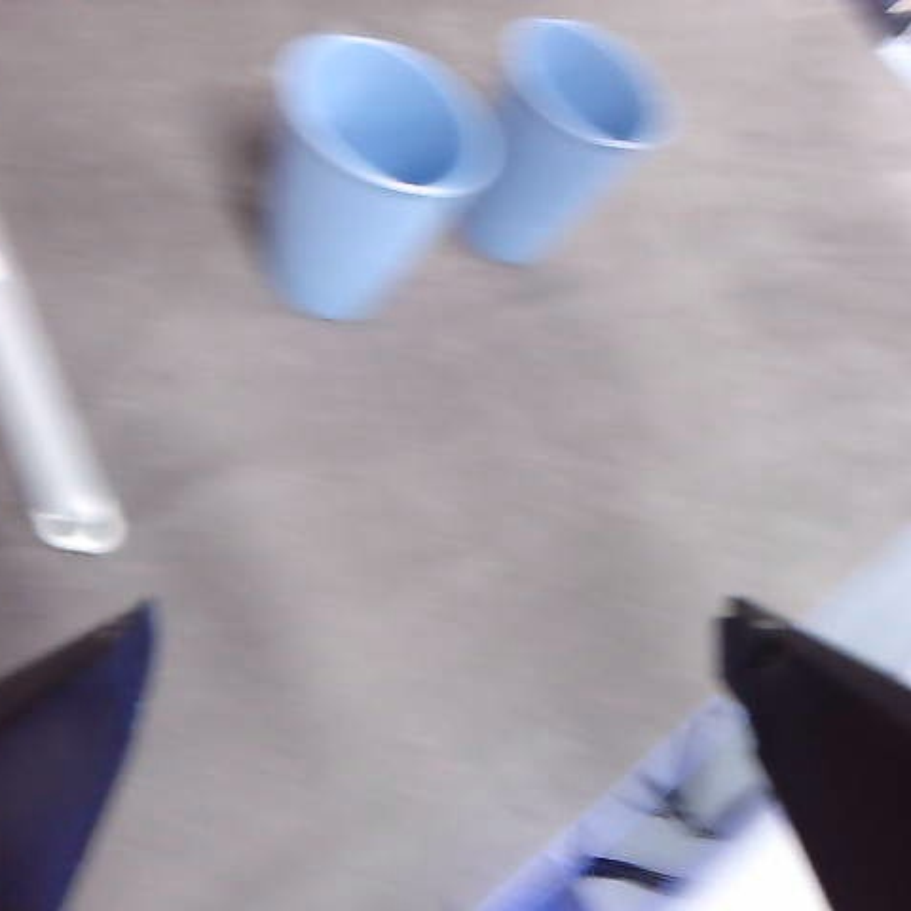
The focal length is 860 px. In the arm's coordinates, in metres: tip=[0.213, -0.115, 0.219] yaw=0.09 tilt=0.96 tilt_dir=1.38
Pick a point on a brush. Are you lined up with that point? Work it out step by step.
Brush: pixel (0, 342)
Spot straight below the gripper: (217, 828)
Gap right in the picture ≈ -0.110 m
Gap up in the picture ≈ 0.172 m
Picture right, in the arm's axes = (cos(yaw), sin(yaw)) = (cos(0.09), sin(0.09)) = (0.996, 0.090)
Picture up, in the arm's axes = (-sin(yaw), cos(yaw)) = (-0.090, 0.996)
Move = gap right × picture right + gap up × picture up = -0.110 × (0.996, 0.090) + 0.172 × (-0.090, 0.996) = (-0.125, 0.161) m
Goal = tip + move = (0.213, -0.115) + (-0.125, 0.161) = (0.088, 0.046) m
Distance to move = √((-0.125)² + 0.161²) = 0.204 m
Lined up (within 0.02 m)? 0.204 ≥ 0.02, so no
